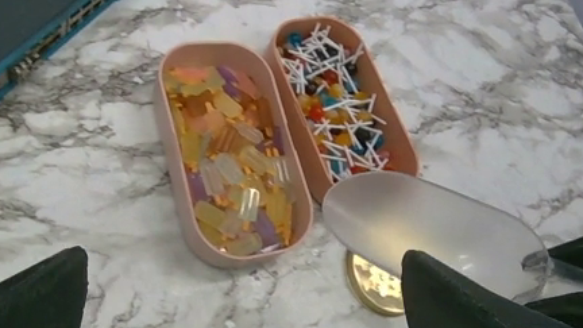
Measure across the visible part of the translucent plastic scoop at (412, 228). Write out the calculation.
Real size ≈ 12.1 cm
Opposite edges: (324, 199), (548, 274)
Apparent size = √((548 - 324)² + (274 - 199)²) = 236 px
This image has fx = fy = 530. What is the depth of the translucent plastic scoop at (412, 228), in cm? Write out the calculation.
Depth = focal length · real size / apparent size = 530 · 12.1 / 236 = 27.2 cm
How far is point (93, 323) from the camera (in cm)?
38.1
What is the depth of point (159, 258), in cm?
41.5
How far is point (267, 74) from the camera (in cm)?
46.2
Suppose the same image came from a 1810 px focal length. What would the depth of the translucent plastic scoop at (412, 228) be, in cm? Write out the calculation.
Depth = focal length · real size / apparent size = 1810 · 12.1 / 236 = 92.8 cm
